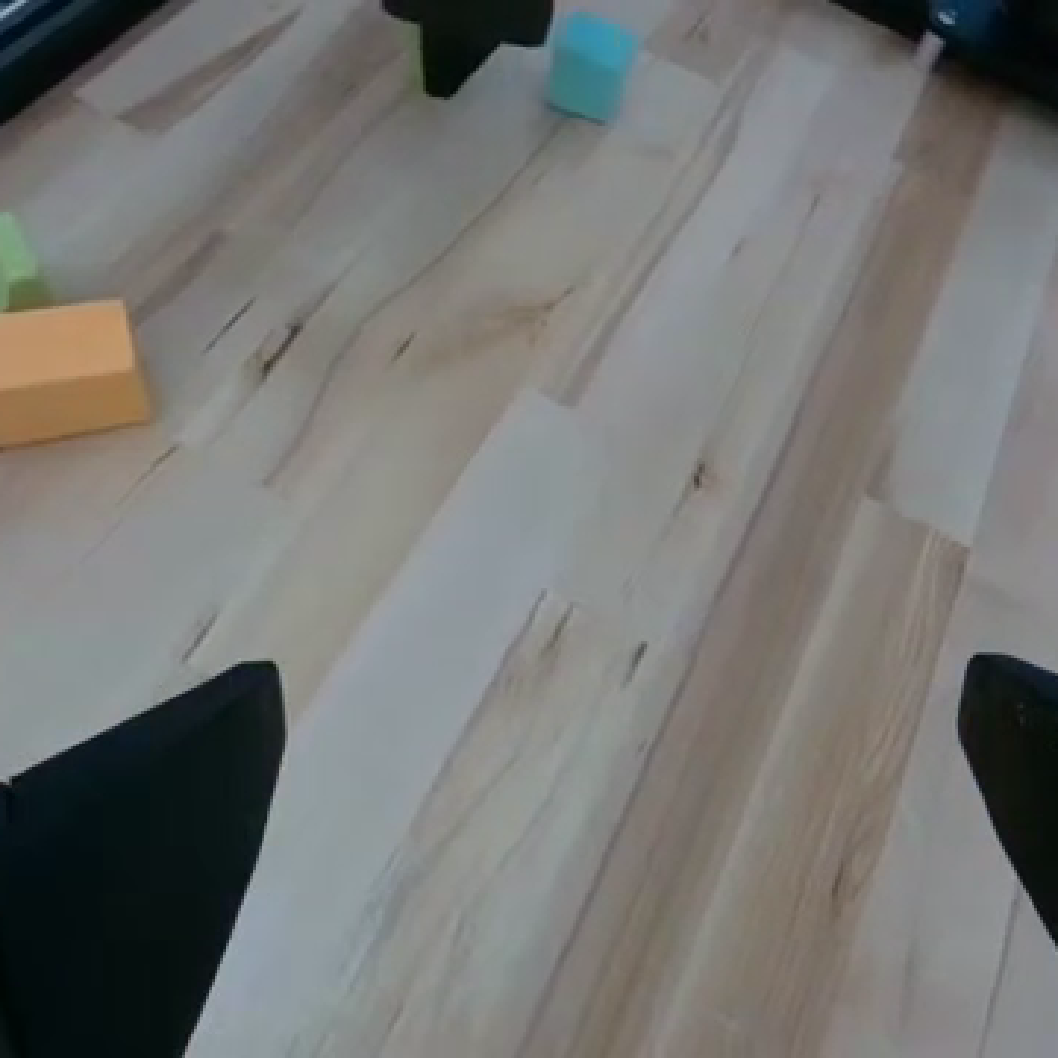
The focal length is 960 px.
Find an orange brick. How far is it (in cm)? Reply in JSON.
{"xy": [33, 380], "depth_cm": 28.7}
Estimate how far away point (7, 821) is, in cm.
6.8
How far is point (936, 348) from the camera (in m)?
0.400
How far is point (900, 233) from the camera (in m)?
0.430
